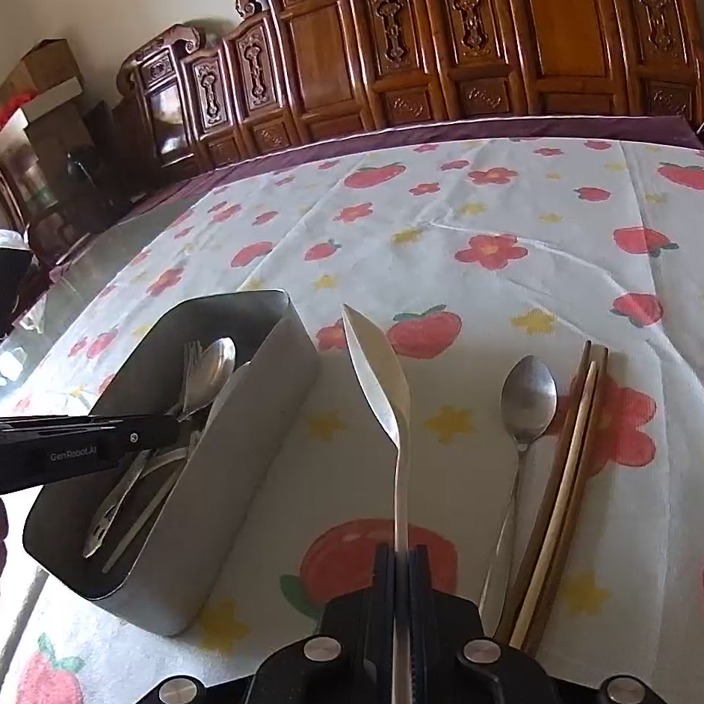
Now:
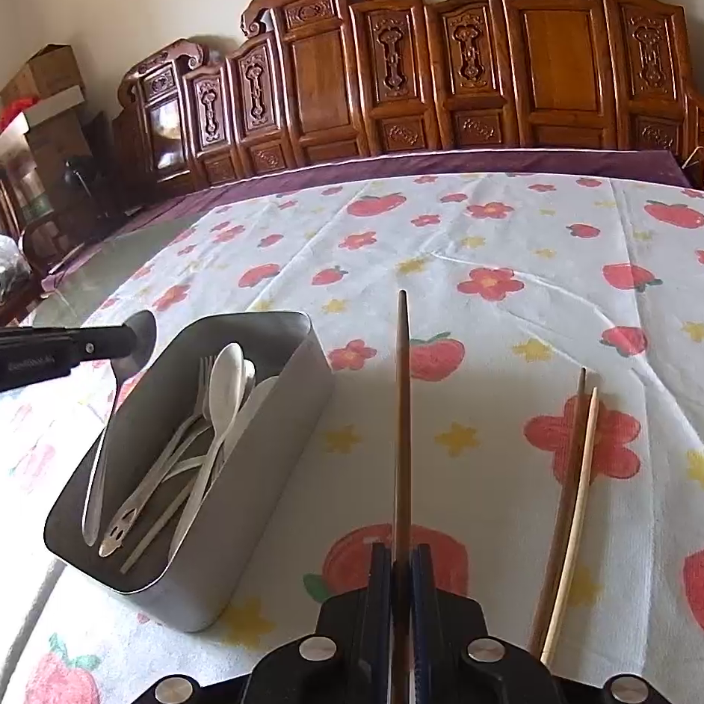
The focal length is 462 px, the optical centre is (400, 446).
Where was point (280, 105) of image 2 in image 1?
[281, 84]
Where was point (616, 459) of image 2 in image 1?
[627, 444]
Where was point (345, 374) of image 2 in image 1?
[332, 354]
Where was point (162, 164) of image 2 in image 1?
[165, 149]
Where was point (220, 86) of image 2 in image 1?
[219, 68]
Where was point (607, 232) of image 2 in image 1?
[617, 195]
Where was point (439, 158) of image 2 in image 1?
[444, 129]
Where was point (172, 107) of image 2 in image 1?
[172, 92]
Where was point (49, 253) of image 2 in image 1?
[55, 245]
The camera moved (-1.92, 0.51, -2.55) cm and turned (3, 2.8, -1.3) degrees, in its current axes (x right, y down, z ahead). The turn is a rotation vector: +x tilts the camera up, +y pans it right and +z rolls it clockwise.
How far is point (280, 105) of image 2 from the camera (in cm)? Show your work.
Match in image 1: (281, 84)
Lens distortion: too large to triangulate
Estimated depth: about 114.0 cm
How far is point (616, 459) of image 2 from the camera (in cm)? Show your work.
Match in image 1: (627, 444)
Lens distortion: too large to triangulate
Estimated depth: about 23.8 cm
